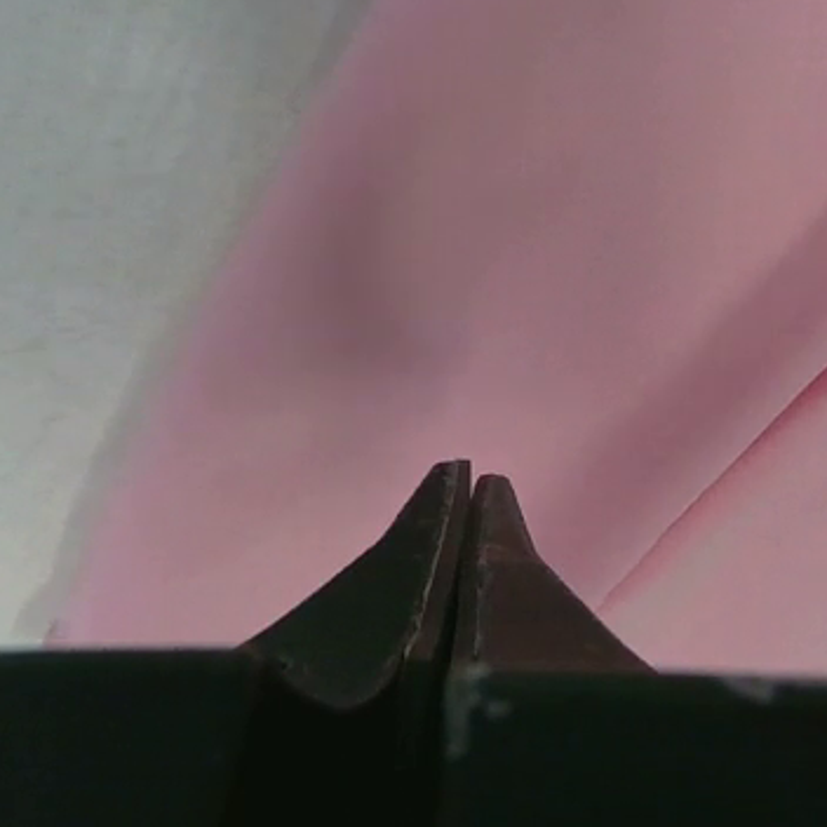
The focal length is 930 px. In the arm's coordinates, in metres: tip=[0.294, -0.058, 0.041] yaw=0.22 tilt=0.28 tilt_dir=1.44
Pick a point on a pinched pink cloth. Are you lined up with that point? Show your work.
Pinched pink cloth: pixel (767, 186)
Where the gripper would land: (462, 378)
Gap right in the image ~ 0.053 m
Gap up in the image ~ 0.036 m
Image right, in the arm's axes = (cos(yaw), sin(yaw)) = (cos(0.22), sin(0.22)) = (0.976, 0.218)
Image up, in the arm's axes = (-sin(yaw), cos(yaw)) = (-0.218, 0.976)
Move = gap right * image right + gap up * image up = 0.053 * (0.976, 0.218) + 0.036 * (-0.218, 0.976) = (0.044, 0.047) m
Goal = tip + move = (0.294, -0.058) + (0.044, 0.047) = (0.338, -0.011) m
Distance to move = sqrt(0.044**2 + 0.047**2) = 0.064 m
Lined up (within 0.02 m)? 0.064 >= 0.02, so no
